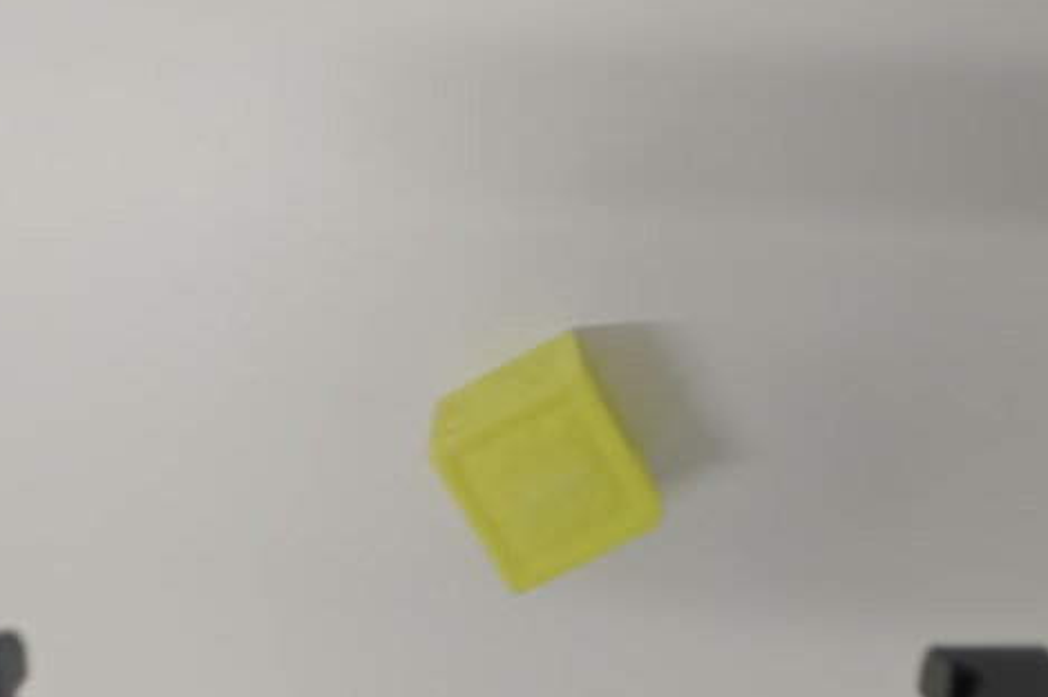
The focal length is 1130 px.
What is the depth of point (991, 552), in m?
0.39
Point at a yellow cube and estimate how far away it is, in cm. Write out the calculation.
Location: (532, 454)
Edge pixels: (491, 373), (588, 559)
Apparent size = √((588 − 491)² + (559 − 373)²) = 210 px
Physical size ≈ 6.8 cm
Distance from the camera = focal length × physical size / apparent size = 1130 × 6.8 / 210 = 36.6 cm
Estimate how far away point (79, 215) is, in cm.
37.1
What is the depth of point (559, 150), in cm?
36.2
